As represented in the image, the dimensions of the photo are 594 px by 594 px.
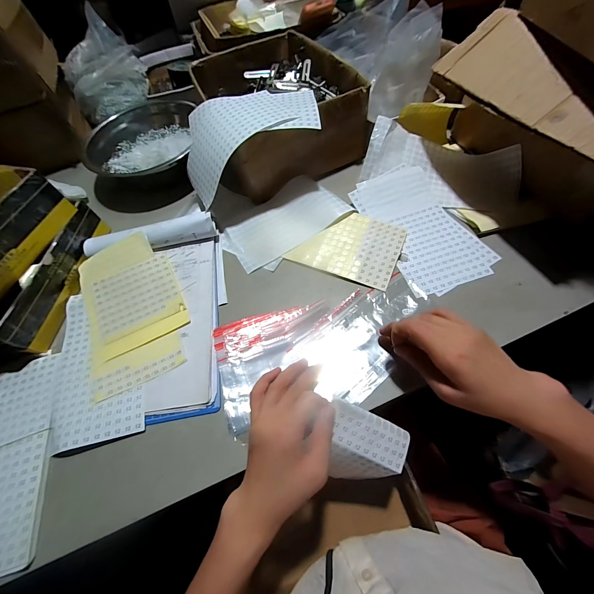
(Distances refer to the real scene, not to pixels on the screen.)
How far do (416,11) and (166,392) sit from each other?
67.9 centimetres

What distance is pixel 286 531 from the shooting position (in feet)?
1.326

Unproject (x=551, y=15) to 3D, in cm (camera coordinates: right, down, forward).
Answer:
(29.8, -33.0, 31.4)

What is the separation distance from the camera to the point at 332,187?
528mm

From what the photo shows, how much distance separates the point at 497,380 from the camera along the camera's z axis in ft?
0.796

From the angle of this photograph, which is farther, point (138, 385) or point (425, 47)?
point (425, 47)

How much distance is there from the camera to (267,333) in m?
0.363

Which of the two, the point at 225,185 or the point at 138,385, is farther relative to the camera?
the point at 225,185

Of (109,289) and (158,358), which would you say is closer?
(158,358)

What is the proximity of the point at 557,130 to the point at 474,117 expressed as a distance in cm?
21.0

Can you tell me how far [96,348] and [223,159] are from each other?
33.5 centimetres

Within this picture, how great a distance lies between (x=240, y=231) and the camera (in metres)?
0.476

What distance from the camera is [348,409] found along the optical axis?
1.019 feet

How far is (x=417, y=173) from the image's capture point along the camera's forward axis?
0.478 meters

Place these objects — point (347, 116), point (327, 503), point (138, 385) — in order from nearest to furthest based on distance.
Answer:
1. point (138, 385)
2. point (327, 503)
3. point (347, 116)

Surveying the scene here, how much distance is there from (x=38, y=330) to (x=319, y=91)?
62.1cm

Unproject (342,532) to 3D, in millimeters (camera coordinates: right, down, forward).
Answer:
(67, 348, 396)

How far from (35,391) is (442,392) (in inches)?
20.10

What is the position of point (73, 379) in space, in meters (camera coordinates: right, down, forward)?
(-0.302, 0.111, 0.362)

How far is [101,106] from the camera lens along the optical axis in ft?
2.045

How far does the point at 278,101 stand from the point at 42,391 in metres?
0.555

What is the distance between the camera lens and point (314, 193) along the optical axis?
0.478m

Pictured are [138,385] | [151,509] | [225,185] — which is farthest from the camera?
[225,185]
